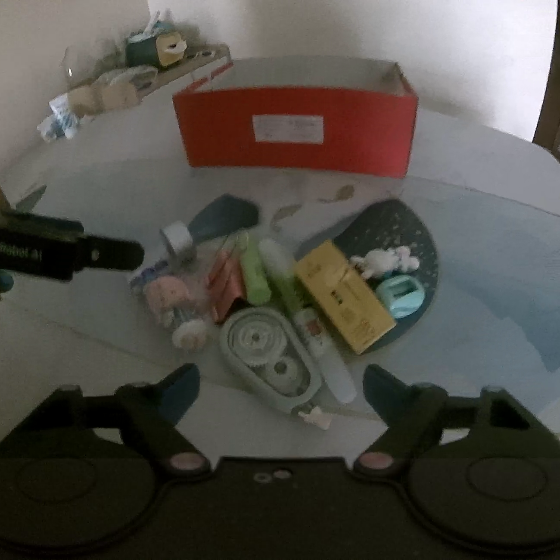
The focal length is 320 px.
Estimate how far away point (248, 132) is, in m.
0.330
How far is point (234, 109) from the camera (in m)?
0.306
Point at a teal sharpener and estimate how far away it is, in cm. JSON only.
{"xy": [402, 295], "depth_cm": 21.2}
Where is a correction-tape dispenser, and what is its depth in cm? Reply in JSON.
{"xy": [269, 353], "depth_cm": 19.7}
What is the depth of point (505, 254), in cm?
25.6
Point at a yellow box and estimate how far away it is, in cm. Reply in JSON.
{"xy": [344, 293], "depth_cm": 19.0}
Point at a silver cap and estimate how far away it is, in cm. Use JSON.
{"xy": [178, 241], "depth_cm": 24.5}
